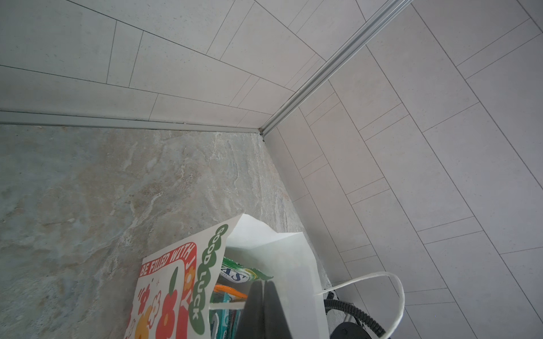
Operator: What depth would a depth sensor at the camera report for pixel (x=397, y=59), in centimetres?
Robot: 57.8 cm from the camera.
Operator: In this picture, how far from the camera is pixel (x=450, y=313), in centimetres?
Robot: I'd say 55.5 cm.
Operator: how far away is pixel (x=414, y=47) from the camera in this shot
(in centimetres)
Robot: Depth: 55.7 cm.
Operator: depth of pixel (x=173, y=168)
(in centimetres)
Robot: It's about 45.0 cm away.
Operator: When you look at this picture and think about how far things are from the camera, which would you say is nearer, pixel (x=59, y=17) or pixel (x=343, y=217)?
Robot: Closer: pixel (x=59, y=17)
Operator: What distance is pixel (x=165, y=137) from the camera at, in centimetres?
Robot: Depth: 47.5 cm.
